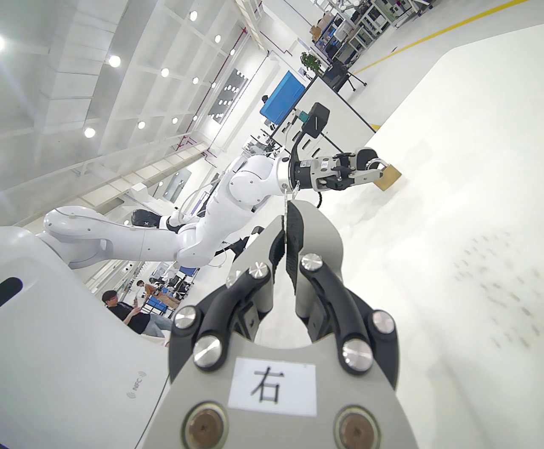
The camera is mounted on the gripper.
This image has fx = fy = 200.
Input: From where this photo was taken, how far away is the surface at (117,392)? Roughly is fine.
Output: 26 cm
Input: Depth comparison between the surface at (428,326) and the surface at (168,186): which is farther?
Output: the surface at (168,186)
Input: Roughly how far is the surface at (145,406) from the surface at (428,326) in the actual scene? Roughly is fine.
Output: 39 cm
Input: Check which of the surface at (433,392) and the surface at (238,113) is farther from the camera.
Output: the surface at (238,113)
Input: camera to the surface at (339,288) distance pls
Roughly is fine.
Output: 8 cm
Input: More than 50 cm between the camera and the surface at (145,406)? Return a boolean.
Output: false
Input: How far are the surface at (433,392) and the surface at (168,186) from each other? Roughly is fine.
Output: 637 cm
